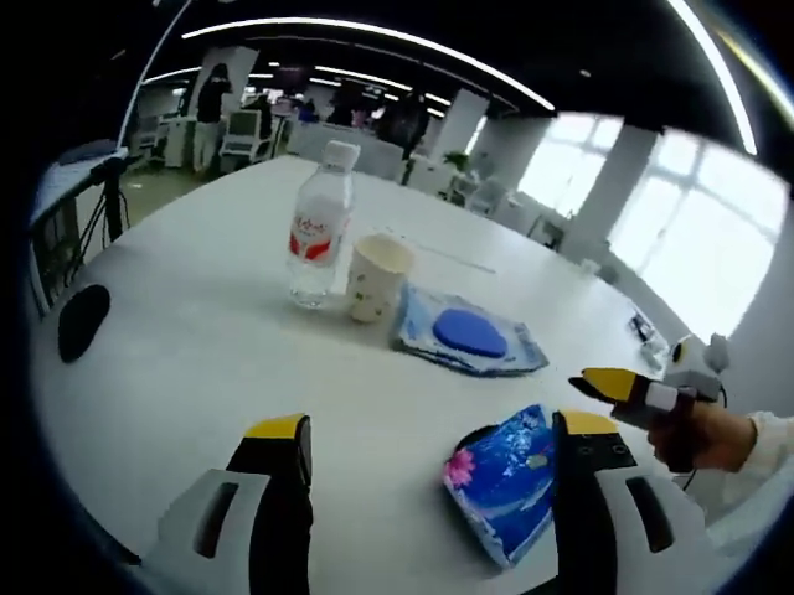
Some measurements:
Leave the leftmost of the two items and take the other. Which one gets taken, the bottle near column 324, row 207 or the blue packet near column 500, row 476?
the blue packet

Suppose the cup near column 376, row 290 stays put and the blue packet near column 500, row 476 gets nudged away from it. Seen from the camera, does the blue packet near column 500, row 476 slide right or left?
right

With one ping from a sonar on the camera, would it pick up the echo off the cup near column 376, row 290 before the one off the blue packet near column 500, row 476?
no

